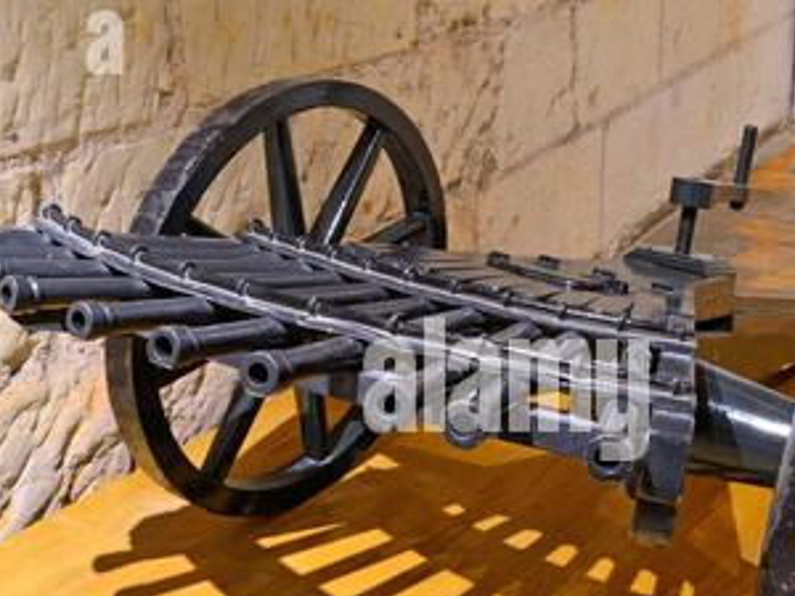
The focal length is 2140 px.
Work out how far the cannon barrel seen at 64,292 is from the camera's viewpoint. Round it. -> Close to 1.7 meters.
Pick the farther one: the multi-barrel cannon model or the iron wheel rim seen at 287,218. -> It's the iron wheel rim.
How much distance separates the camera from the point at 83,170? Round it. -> It's roughly 2.1 meters from the lens.
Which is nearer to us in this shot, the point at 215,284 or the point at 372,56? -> The point at 215,284 is in front.
